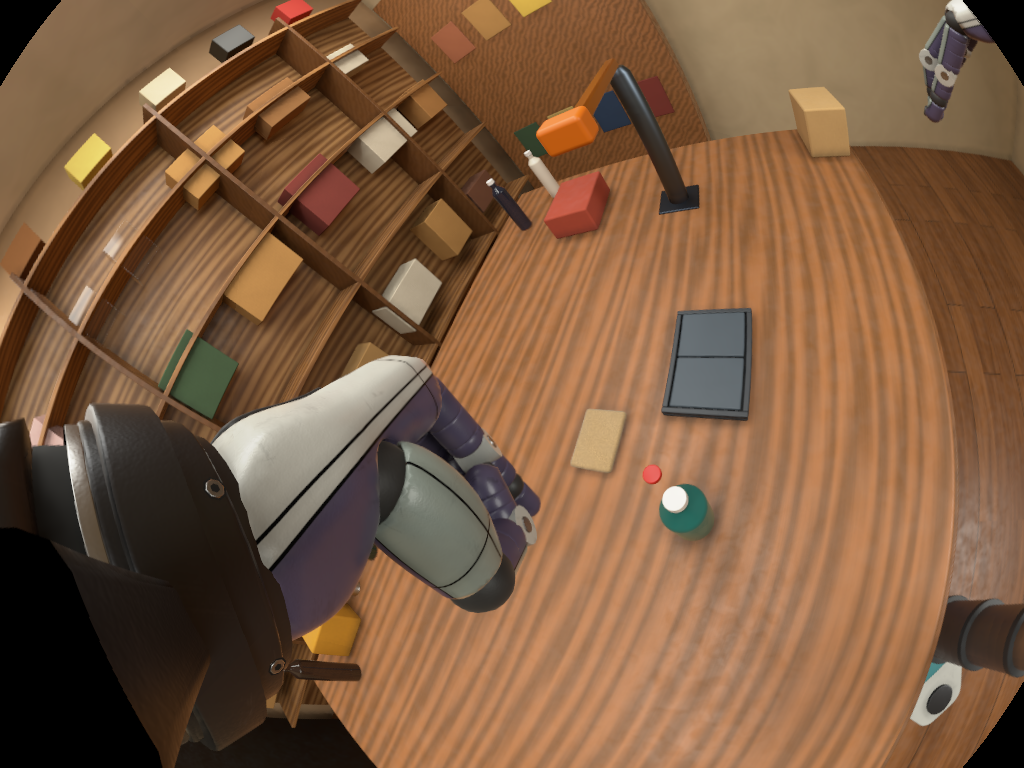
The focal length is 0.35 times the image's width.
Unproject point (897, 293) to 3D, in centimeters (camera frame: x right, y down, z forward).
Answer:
(83.6, -19.6, 42.7)

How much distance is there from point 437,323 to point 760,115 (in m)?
2.731

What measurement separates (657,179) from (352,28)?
2.372 m

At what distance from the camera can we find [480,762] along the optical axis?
467mm

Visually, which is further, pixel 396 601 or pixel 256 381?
pixel 256 381

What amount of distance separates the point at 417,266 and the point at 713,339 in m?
1.573

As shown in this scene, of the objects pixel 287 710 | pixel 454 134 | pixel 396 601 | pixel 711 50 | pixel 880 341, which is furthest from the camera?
pixel 454 134

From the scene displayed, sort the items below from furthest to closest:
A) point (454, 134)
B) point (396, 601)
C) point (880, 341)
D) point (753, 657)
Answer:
1. point (454, 134)
2. point (396, 601)
3. point (880, 341)
4. point (753, 657)

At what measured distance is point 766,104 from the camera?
148.0 centimetres

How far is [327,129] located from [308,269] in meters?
0.876

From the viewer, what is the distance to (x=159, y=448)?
0.032 meters

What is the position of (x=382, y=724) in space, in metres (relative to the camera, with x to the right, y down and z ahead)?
(-0.367, 0.965, 0.633)

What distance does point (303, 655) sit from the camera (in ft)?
4.283

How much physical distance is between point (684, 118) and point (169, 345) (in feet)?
10.209

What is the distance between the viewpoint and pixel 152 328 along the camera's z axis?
0.971 meters

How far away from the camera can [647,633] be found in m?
0.488

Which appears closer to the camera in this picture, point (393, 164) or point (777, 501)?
point (777, 501)

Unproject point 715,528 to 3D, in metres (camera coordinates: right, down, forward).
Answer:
(0.356, 0.253, 0.519)

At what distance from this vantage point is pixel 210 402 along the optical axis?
1.067 m

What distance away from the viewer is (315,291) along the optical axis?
158.6 centimetres

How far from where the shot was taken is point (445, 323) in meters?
1.952

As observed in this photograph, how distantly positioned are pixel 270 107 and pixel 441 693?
7.716 feet

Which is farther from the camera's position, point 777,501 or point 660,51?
point 660,51
